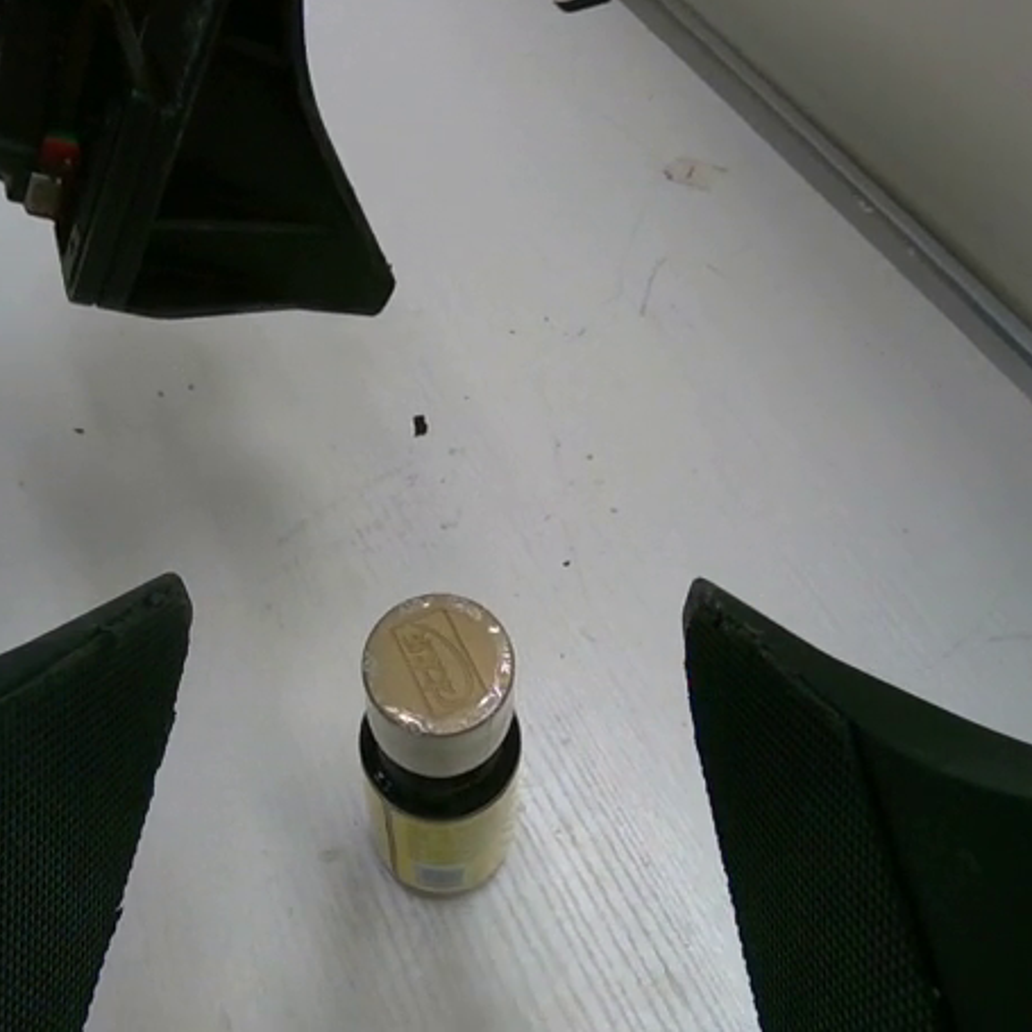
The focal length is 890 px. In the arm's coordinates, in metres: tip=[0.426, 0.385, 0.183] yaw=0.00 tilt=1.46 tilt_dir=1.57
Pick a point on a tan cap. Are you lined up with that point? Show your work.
Tan cap: at (436, 656)
Spot straight below the gripper: (433, 639)
Offset right in the image: about 0.000 m
Offset up in the image: about -0.003 m
Image right, in the arm's axes = (cos(yaw), sin(yaw)) = (cos(0.00), sin(0.00)) = (1.000, 0.000)
Image up, in the arm's axes = (-sin(yaw), cos(yaw)) = (0.000, 1.000)
Move = offset right * image right + offset up * image up = 0.000 * (1.000, 0.000) + (-0.003) * (0.000, 1.000) = (0.000, -0.003) m
New position = tip + move = (0.426, 0.385) + (0.000, -0.003) = (0.426, 0.382) m
Distance to move = sqrt(0.000^2 + (-0.003)^2) = 0.003 m
Lined up (within 0.02 m)? 0.003 < 0.02, so yes
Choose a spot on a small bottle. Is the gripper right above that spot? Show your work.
Small bottle: at (441, 726)
Spot straight below the gripper: (433, 639)
Offset right in the image: about 0.001 m
Offset up in the image: about -0.016 m
Image right, in the arm's axes = (cos(yaw), sin(yaw)) = (cos(0.00), sin(0.00)) = (1.000, 0.000)
Image up, in the arm's axes = (-sin(yaw), cos(yaw)) = (0.000, 1.000)
Move = offset right * image right + offset up * image up = 0.001 * (1.000, 0.000) + (-0.016) * (0.000, 1.000) = (0.001, -0.016) m
New position = tip + move = (0.426, 0.385) + (0.001, -0.016) = (0.427, 0.369) m
Distance to move = sqrt(0.001^2 + (-0.016)^2) = 0.016 m
Lined up (within 0.02 m)? 0.016 < 0.02, so yes
